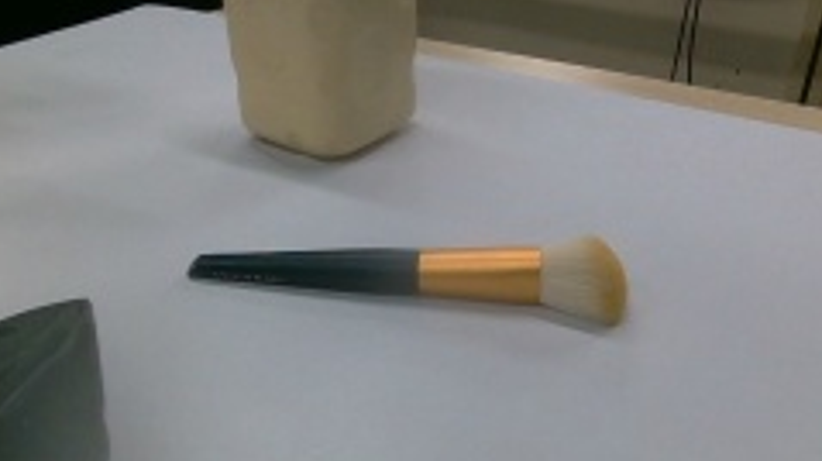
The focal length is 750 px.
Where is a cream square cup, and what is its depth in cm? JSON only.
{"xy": [321, 5], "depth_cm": 34.9}
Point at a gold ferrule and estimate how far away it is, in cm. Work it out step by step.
Pixel: (462, 273)
Endpoints: (421, 275), (538, 275)
Size in pixels = 538 − 421 = 117 px
Real size ≈ 4.4 cm
Distance from the camera = focal length × real size / size in pixels = 750 × 4.4 / 117 = 28.2 cm
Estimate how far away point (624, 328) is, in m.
0.274
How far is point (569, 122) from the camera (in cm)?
43.5
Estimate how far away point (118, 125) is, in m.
0.452
